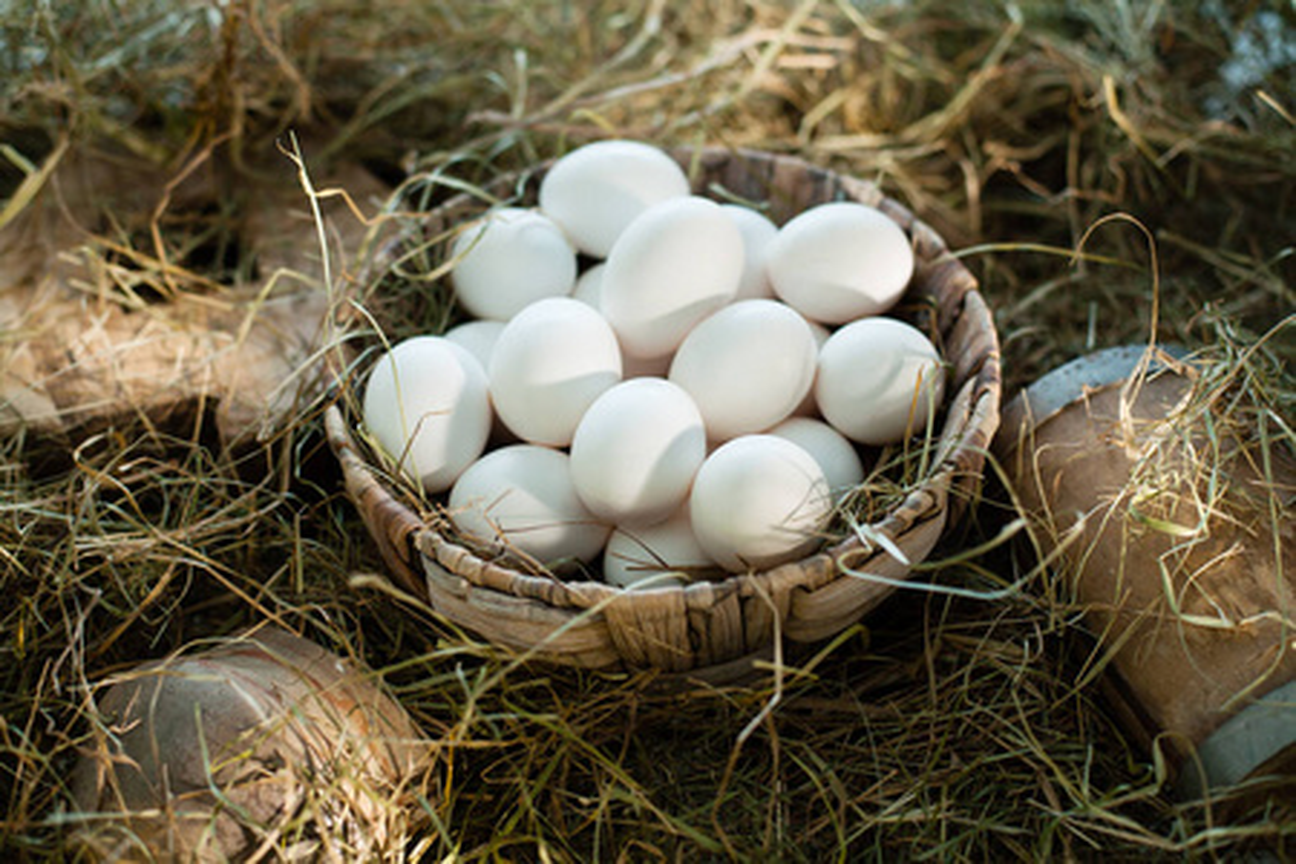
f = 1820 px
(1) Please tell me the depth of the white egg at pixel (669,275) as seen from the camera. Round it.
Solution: 60 centimeters
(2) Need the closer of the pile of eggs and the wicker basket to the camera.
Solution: the wicker basket
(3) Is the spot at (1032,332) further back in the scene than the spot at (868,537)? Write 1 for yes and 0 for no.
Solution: 1
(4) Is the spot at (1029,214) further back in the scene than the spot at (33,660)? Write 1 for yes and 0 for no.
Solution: 1
